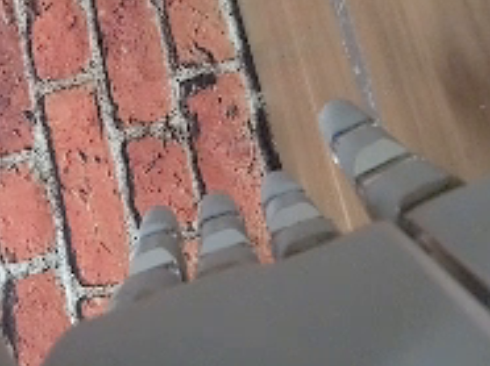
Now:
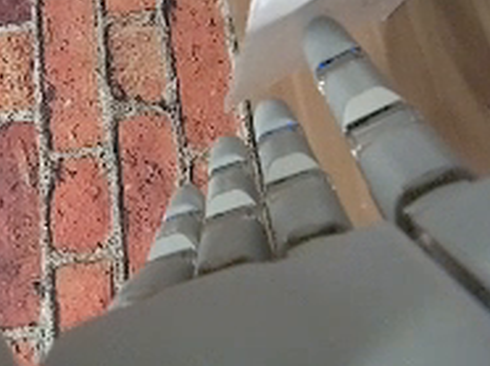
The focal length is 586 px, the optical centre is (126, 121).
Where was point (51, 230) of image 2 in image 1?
[34, 62]
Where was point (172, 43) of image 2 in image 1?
out of view
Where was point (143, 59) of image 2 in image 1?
out of view
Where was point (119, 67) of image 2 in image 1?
out of view
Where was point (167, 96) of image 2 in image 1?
out of view
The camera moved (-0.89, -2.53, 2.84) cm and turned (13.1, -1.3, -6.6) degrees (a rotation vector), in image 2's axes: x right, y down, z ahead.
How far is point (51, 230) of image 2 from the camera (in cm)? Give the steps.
Same point in image 1: (34, 62)
Lens distortion: small, but non-square pixels can throw off triangulation
Estimated depth ≈ 56.0 cm
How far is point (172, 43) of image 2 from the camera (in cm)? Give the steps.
Same point in image 1: out of view, so can't triangulate
Estimated depth ≈ 62.2 cm
